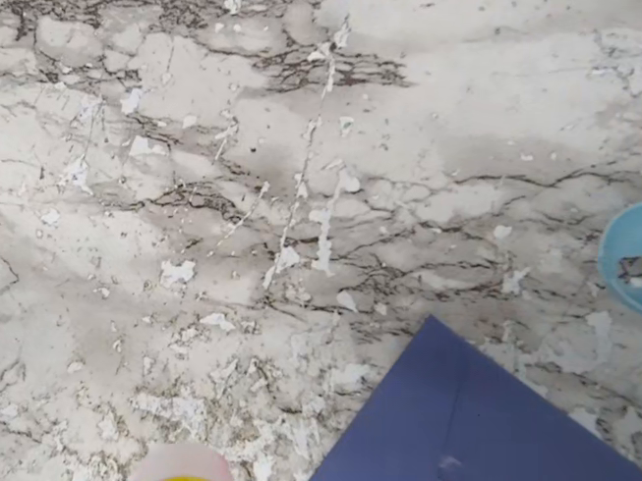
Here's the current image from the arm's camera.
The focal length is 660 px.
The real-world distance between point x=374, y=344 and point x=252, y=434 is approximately 6.0 cm.
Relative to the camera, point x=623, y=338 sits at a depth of 27.8 cm.
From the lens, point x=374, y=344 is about 27.7 cm away.
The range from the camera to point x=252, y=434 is 26.5 cm.
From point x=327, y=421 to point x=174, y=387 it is 6.4 cm.
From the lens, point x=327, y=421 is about 26.7 cm away.
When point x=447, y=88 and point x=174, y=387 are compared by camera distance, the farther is point x=447, y=88.
